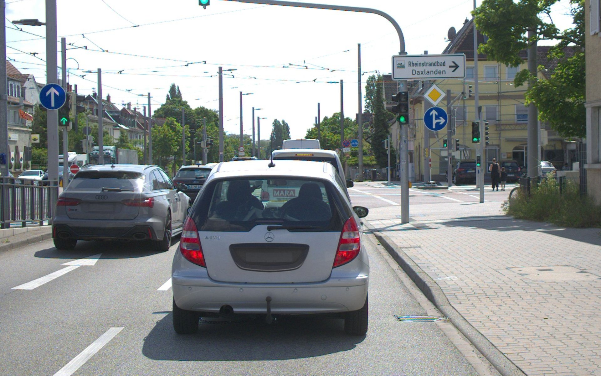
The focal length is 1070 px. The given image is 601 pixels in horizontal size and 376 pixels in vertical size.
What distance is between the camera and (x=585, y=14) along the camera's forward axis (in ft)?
90.8

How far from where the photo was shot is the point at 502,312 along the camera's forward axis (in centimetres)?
1118

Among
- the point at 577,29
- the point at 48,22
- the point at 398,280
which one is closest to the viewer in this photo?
the point at 398,280

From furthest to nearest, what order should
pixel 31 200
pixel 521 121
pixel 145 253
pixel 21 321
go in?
pixel 521 121 → pixel 31 200 → pixel 145 253 → pixel 21 321

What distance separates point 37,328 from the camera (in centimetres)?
987

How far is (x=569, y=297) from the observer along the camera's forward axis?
38.5 ft

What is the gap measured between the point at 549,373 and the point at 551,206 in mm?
17087

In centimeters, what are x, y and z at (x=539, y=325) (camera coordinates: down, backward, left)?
(132, -1013, -228)

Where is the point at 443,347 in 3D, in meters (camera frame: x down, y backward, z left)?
(1.38, -9.14, -1.23)

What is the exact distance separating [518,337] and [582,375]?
168 cm

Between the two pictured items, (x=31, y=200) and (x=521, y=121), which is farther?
(x=521, y=121)

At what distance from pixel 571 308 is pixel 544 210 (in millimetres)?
13632

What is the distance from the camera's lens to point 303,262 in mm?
9017

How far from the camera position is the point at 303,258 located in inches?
349

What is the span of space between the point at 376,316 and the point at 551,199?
1474cm

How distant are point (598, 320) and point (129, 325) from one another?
14.7 ft

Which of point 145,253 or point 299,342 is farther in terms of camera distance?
point 145,253

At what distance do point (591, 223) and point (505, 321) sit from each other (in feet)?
38.5

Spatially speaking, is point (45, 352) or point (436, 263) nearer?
point (45, 352)

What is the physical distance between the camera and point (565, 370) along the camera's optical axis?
25.6 ft

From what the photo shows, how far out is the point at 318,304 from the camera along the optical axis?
882 centimetres

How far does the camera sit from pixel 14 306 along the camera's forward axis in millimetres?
11431

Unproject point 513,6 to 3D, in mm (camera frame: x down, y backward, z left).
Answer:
(-4621, -28056, -5628)
